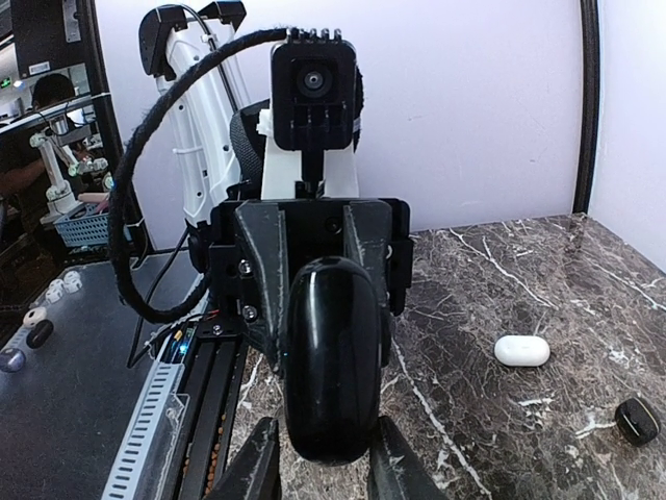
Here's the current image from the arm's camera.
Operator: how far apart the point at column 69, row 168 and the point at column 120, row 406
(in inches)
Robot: 39.5
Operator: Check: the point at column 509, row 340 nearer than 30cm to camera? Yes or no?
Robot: No
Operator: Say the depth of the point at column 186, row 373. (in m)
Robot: 0.404
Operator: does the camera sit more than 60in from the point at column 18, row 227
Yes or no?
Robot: Yes
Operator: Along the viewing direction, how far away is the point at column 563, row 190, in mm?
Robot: 700
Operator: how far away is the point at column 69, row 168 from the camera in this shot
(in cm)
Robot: 98.6
